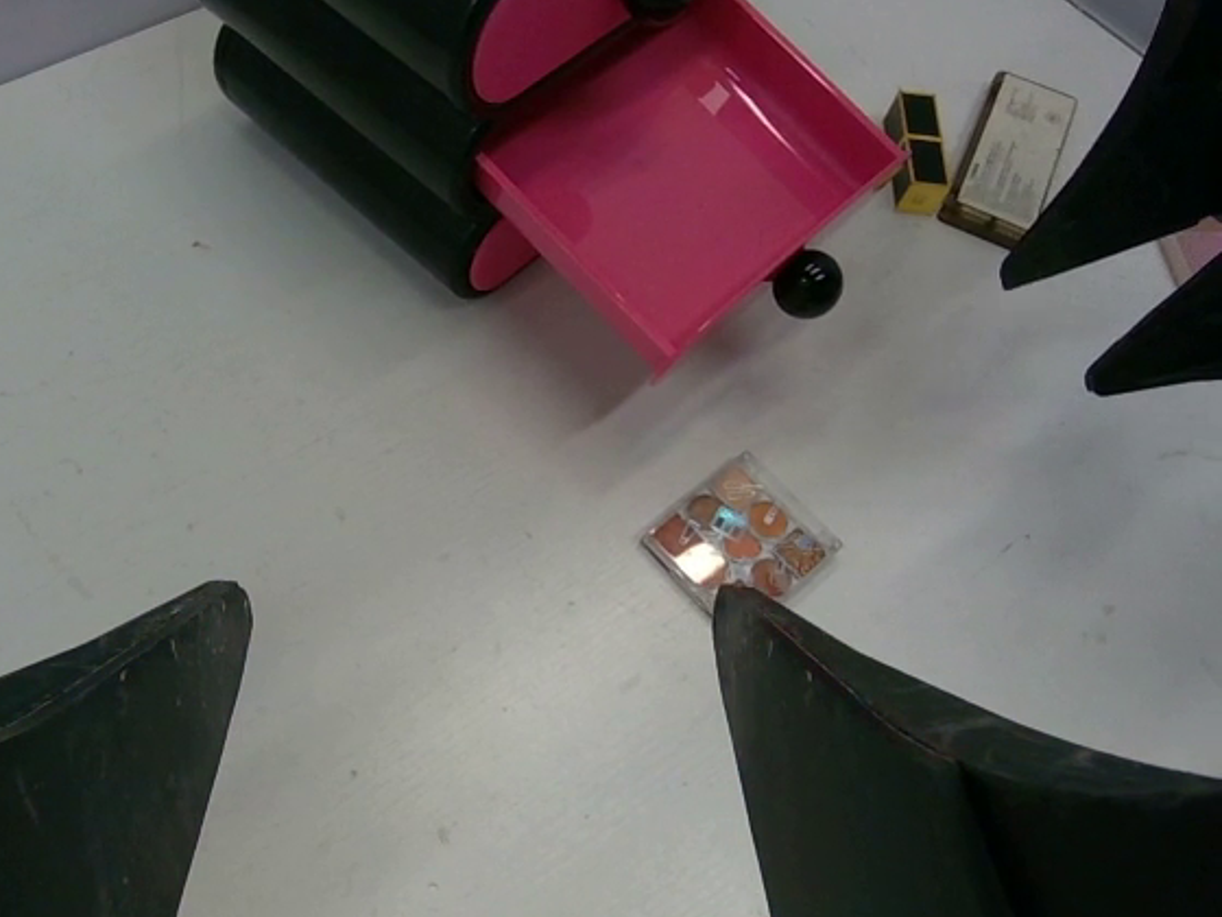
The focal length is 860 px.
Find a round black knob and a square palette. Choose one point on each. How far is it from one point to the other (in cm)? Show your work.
Round black knob: at (808, 287), depth: about 37.5 cm
Square palette: at (738, 531), depth: about 40.7 cm
Gap across the image: about 11.0 cm
Depth gap = 40.7 - 37.5 = 3.2 cm
Distance = sqrt(gap across the image^2 + depth gap^2) = sqrt(11.0^2 + 3.2^2) = 11.5 cm
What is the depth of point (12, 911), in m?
0.082
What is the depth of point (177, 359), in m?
0.433
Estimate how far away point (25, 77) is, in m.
0.499
